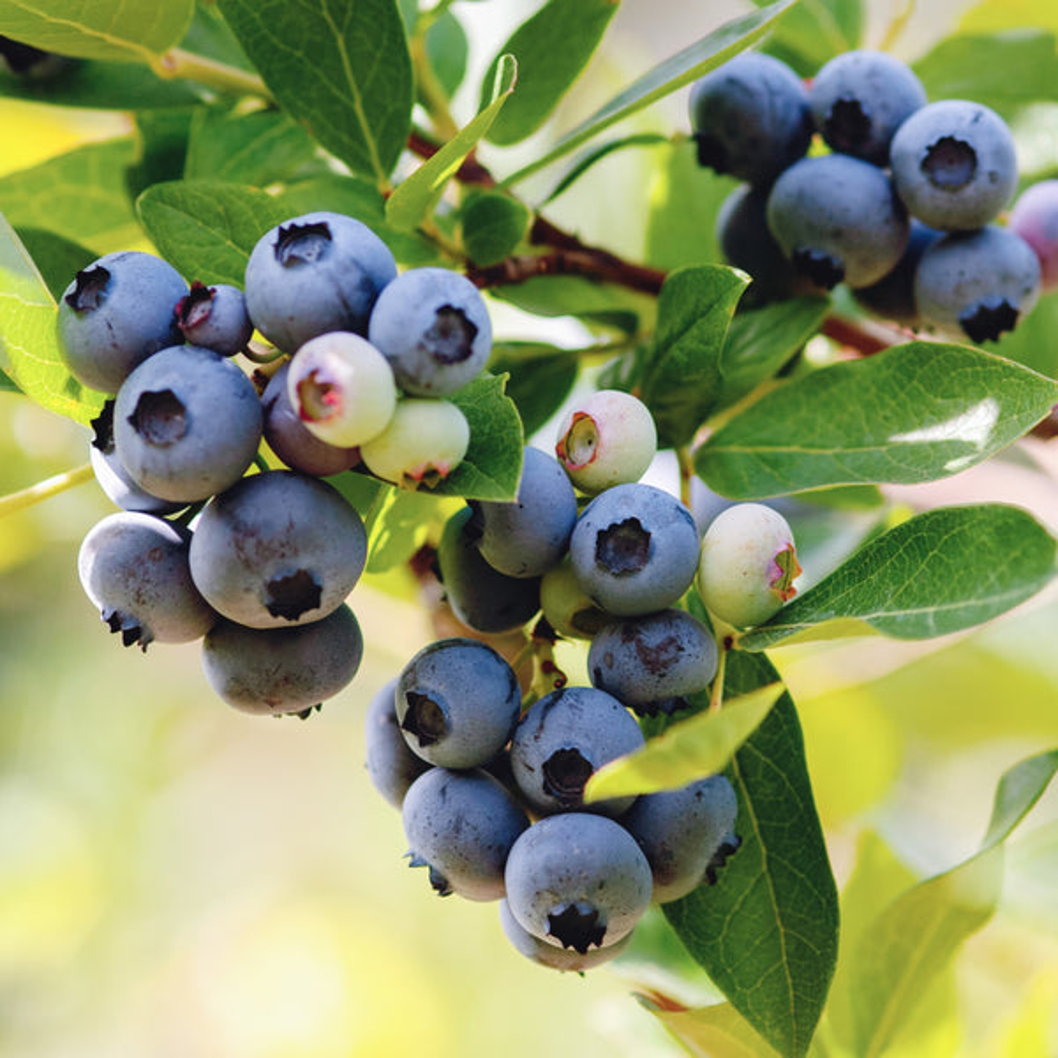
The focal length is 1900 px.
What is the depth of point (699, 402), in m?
0.232
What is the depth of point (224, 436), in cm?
17.6
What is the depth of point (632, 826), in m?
0.194
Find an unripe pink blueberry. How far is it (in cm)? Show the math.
Location: (748, 565)
Edges: (739, 626), (757, 503)
Size in pixels = sqrt((757 - 739)^2 + (626 - 503)^2) = 124 px
Physical size ≈ 1.3 cm
Distance from the camera = focal length * physical size / size in pixels = 1900 * 1.3 / 124 = 19.9 cm
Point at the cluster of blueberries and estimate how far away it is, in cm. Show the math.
Location: (552, 745)
Edges: (515, 946), (642, 406)
Size in pixels = sqrt((642 - 515)^2 + (946 - 406)^2) = 555 px
Physical size ≈ 5.7 cm
Distance from the camera = focal length * physical size / size in pixels = 1900 * 5.7 / 555 = 19.5 cm
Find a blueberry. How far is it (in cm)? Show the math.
Location: (277, 551)
Edges: (191, 565), (365, 535)
Size in pixels = sqrt((365 - 191)^2 + (565 - 535)^2) = 177 px
Physical size ≈ 1.7 cm
Distance from the camera = focal length * physical size / size in pixels = 1900 * 1.7 / 177 = 18.2 cm
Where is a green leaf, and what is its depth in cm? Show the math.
Location: (685, 750)
Edges: (586, 801), (782, 692)
Size in pixels = sqrt((782 - 586)^2 + (801 - 692)^2) = 224 px
Physical size ≈ 1.9 cm
Distance from the camera = focal length * physical size / size in pixels = 1900 * 1.9 / 224 = 16.1 cm
